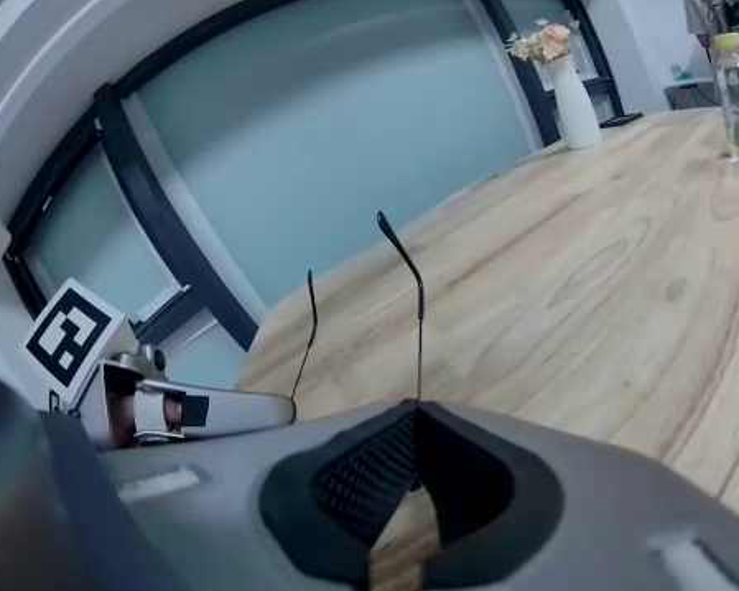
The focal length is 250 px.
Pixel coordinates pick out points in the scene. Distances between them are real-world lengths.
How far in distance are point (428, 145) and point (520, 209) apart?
79.9cm

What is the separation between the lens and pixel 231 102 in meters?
0.763

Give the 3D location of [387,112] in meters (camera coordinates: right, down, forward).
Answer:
(0.050, -0.747, 0.876)

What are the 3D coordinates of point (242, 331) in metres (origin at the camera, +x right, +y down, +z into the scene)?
(-0.492, 0.142, 0.942)

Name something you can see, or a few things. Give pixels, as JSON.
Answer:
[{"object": "plastic bottle", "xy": [736, 96]}]

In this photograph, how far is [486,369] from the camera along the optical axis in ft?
0.511

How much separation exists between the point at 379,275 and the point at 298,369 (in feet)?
0.677

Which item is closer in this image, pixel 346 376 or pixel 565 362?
pixel 565 362

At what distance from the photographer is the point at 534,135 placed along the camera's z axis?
3.257ft

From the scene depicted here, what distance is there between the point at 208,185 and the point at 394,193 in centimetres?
73.9

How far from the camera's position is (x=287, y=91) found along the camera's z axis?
2.582 ft

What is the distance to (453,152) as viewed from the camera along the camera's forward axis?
3.188 feet

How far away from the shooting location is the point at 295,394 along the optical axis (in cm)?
26.7

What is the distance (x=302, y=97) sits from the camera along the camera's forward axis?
80.6 centimetres

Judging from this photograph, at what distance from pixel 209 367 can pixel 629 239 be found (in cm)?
134.6

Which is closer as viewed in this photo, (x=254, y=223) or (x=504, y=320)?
(x=504, y=320)

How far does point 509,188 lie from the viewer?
0.455 meters

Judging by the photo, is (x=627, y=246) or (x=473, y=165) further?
(x=473, y=165)
